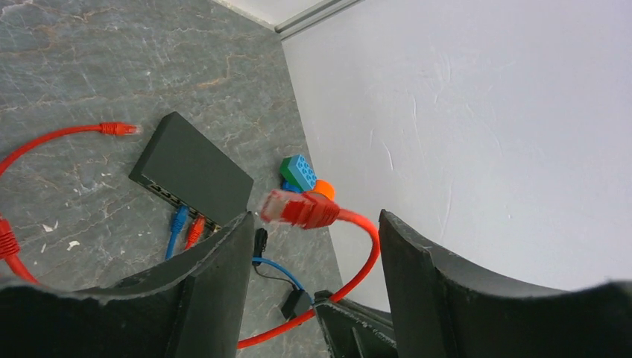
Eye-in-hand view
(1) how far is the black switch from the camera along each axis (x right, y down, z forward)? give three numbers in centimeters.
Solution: (-16.3, -1.6, 41.4)
